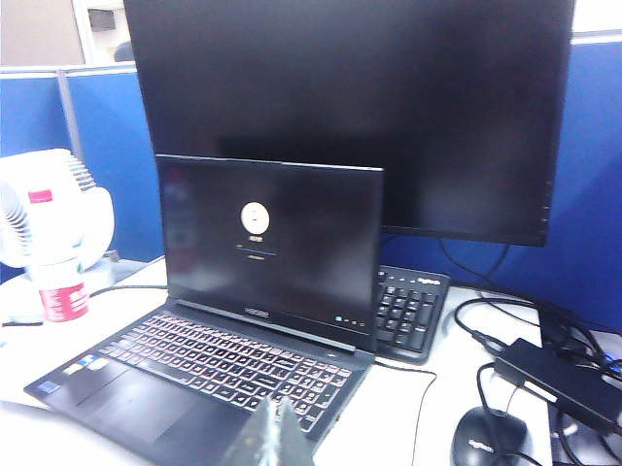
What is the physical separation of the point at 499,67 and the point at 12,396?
69.1cm

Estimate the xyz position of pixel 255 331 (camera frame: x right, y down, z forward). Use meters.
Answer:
(-0.087, 0.142, 0.626)

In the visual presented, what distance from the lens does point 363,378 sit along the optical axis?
533 mm

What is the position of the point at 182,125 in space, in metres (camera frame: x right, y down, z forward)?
(-0.225, -0.178, 0.742)

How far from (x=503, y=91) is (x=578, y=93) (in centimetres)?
18.1

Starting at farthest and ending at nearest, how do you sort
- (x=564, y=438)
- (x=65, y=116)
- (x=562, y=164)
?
1. (x=65, y=116)
2. (x=562, y=164)
3. (x=564, y=438)

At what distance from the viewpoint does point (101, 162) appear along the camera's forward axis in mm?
1026

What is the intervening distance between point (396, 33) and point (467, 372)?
0.425m

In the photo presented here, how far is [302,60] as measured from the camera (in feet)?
1.994

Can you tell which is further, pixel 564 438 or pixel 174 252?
pixel 174 252

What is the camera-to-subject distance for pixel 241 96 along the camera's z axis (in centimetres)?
67.0

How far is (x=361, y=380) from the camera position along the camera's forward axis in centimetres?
52.5

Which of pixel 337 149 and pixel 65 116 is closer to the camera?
pixel 337 149

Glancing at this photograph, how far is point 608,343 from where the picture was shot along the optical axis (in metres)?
0.677

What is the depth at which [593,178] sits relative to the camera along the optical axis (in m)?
0.645

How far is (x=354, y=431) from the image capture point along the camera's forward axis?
1.531ft

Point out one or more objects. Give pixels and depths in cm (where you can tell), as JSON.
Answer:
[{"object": "separate black keyboard", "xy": [409, 314], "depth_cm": 61.0}, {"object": "white fan", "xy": [54, 210]}, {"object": "laptop", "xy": [193, 374], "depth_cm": 54.2}, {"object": "lid", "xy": [270, 247], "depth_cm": 59.0}]

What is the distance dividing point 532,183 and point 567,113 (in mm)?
170
